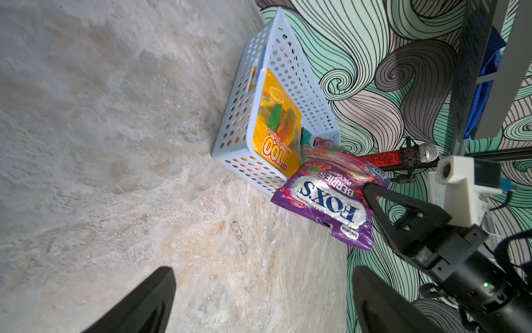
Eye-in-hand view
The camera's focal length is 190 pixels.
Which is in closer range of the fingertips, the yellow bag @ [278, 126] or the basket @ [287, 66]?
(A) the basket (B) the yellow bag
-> (B)
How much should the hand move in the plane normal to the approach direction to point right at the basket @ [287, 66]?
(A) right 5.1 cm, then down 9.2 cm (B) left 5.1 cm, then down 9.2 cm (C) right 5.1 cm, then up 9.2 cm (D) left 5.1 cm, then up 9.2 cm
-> (C)
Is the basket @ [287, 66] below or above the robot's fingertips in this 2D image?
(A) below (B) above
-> (B)
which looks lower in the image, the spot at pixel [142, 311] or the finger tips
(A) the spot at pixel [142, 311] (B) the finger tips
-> (A)
